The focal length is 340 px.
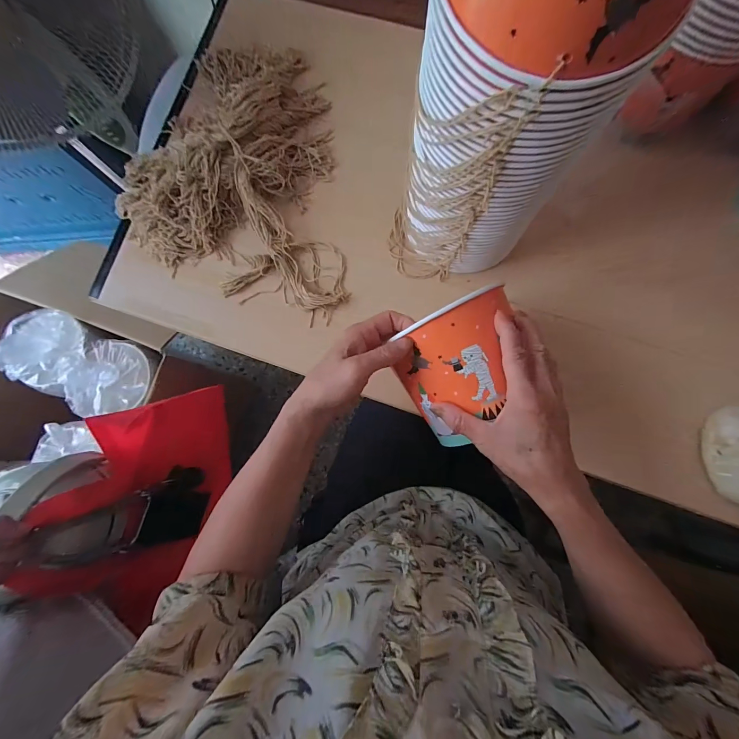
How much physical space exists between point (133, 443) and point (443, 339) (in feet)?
1.434

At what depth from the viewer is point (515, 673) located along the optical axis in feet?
0.726

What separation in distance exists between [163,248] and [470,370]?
1.625 feet

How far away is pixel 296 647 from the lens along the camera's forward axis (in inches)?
9.18

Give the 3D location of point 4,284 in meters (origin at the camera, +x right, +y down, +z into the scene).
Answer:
(-0.846, -0.196, 0.780)

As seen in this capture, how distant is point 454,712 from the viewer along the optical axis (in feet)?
0.655

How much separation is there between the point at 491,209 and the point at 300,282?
0.276 meters

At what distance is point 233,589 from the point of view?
1.031ft

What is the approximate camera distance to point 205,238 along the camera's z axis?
0.507 metres

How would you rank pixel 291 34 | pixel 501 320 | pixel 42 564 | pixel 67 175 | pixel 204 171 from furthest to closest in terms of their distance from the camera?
1. pixel 67 175
2. pixel 291 34
3. pixel 204 171
4. pixel 42 564
5. pixel 501 320

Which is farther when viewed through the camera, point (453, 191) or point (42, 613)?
point (42, 613)

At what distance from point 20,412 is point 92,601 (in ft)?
2.637

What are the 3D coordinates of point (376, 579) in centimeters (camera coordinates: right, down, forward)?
(0.6, 17.7, 28.2)

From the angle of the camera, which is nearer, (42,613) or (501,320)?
(501,320)

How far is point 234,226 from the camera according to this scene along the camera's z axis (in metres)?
0.521

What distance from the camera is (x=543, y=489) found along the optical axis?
11.78 inches

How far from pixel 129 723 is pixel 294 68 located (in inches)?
30.17

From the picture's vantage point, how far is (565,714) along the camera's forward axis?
0.691 ft

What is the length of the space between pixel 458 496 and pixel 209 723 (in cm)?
34.2

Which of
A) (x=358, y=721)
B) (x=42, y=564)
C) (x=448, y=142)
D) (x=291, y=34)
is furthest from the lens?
(x=291, y=34)

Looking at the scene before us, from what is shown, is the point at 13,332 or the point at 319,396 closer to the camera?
the point at 319,396

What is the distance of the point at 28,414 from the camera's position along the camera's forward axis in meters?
0.953

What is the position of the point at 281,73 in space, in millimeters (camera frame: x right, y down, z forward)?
(-139, -465, 528)
